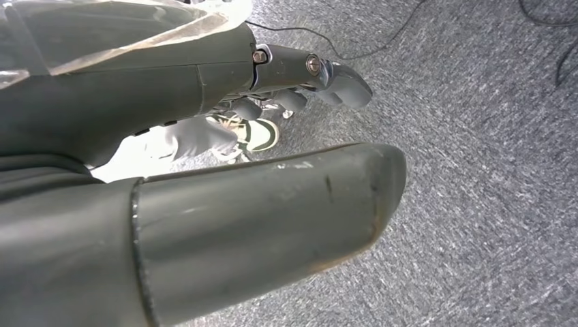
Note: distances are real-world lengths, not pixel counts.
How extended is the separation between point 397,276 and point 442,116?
31.2cm

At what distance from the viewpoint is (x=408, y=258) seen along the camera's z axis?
21.18 inches

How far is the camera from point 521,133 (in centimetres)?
46.1

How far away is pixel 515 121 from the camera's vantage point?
47.0 cm

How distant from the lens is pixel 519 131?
0.464 meters

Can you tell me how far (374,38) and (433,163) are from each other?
341 mm

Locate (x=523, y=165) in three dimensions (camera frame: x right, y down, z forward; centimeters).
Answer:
(36.1, -0.2, 45.1)

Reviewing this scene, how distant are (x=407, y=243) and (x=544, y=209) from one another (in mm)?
211

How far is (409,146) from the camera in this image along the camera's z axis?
0.584 m

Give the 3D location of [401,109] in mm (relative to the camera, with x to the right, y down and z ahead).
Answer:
(232, -119, 612)

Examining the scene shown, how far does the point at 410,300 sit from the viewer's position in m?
0.519

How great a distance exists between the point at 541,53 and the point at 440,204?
289 mm

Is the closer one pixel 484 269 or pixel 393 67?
pixel 484 269

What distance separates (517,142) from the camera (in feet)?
1.514

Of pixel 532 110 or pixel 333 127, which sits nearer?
pixel 532 110

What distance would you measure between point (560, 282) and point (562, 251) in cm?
4.1

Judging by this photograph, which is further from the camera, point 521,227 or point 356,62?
point 356,62

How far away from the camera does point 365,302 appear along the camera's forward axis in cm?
57.7

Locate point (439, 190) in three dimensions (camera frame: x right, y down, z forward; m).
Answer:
(0.269, 0.043, 0.527)

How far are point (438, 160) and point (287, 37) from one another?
23.36 inches

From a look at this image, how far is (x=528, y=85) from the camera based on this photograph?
46.9cm
